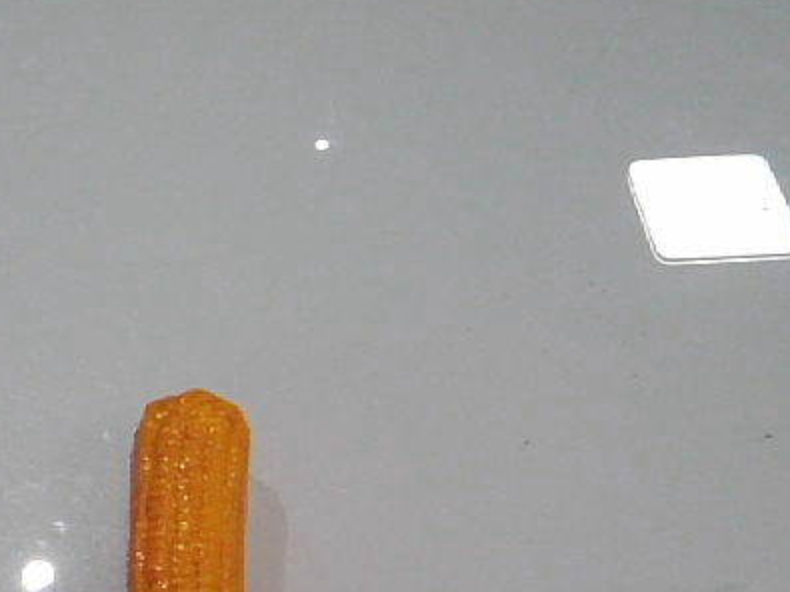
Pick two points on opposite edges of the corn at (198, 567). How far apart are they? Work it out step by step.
True size ≈ 4.0 cm
Edge pixels: (131, 565), (243, 569)
Apparent size = √((243 - 131)² + (569 - 565)²) = 112 px
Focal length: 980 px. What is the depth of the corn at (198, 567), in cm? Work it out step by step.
Distance from the camera = focal length · true size / apparent size = 980 · 4.0 / 112 = 35.0 cm
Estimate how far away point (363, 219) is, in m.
0.501
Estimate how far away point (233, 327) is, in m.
0.462
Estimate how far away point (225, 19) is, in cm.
61.6
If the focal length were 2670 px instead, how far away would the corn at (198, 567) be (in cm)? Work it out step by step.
Distance from the camera = focal length · true size / apparent size = 2670 · 4.0 / 112 = 95.4 cm
